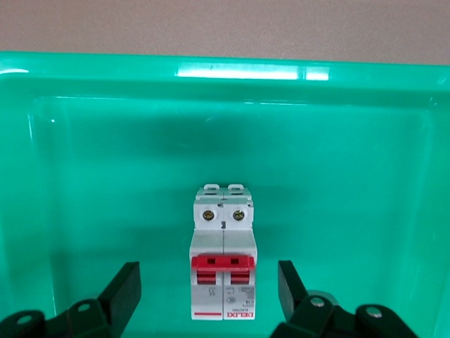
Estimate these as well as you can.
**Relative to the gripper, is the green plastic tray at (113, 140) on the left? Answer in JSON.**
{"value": true}

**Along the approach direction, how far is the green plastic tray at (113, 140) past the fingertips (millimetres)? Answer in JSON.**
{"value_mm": 39}

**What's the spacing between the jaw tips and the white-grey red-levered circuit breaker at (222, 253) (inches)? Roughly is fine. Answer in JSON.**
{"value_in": 1}

